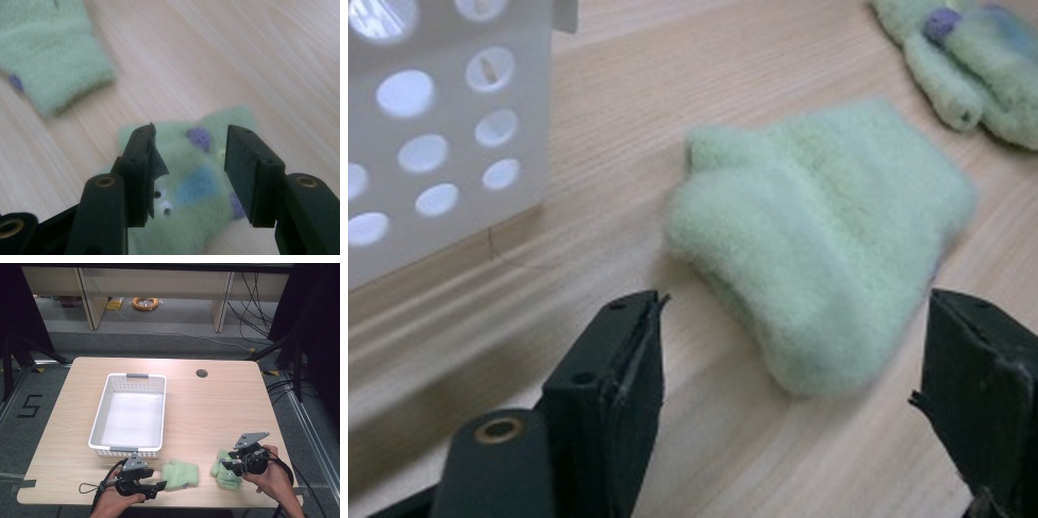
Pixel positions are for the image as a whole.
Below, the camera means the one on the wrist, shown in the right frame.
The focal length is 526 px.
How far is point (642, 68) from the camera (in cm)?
18.6
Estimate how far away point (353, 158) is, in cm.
9.1
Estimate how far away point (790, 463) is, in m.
0.131
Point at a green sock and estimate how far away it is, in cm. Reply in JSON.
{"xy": [824, 228], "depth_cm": 14.8}
